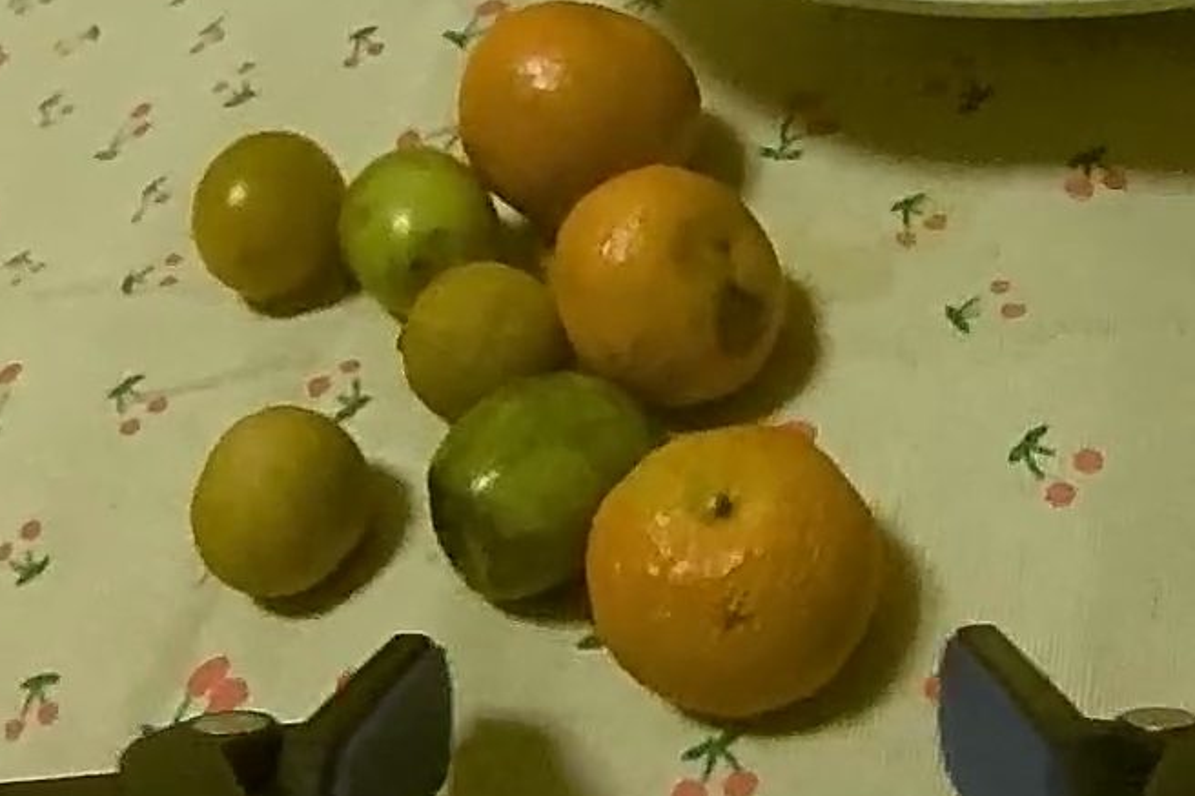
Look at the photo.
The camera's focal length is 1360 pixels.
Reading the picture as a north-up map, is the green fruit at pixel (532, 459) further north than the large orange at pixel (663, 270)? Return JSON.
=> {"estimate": "no"}
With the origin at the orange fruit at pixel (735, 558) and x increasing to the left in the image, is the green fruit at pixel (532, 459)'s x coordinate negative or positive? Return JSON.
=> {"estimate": "positive"}
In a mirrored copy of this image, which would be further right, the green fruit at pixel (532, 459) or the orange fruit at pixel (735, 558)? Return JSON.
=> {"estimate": "the green fruit"}
